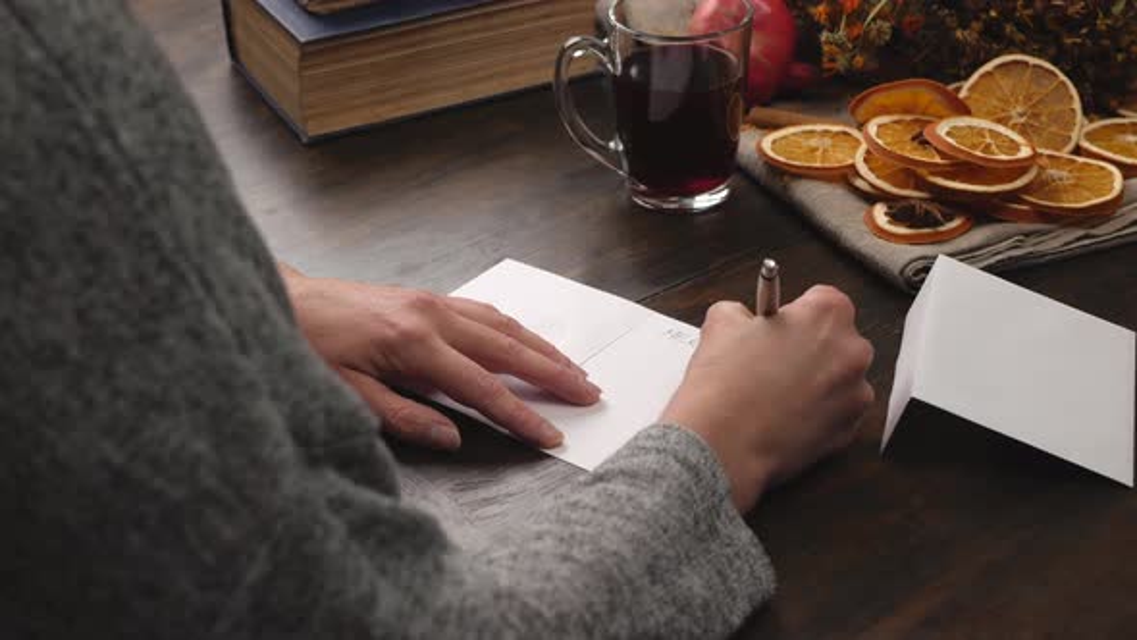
<question>How far does the camera sit from the dark red drink?
(A) 28 centimeters (B) 111 centimeters (C) 56 centimeters</question>
<answer>B</answer>
<question>width of the dark red drink?
(A) 5 centimeters (B) 7 centimeters</question>
<answer>B</answer>
<question>How big is the dried orange slice seen at (978, 182) along its longest side?
(A) 6 centimeters (B) 13 centimeters</question>
<answer>A</answer>
<question>What's the distance to the dried orange slice seen at (978, 182) from the camera position?
(A) 65 centimeters (B) 39 centimeters (C) 185 centimeters (D) 110 centimeters</question>
<answer>D</answer>
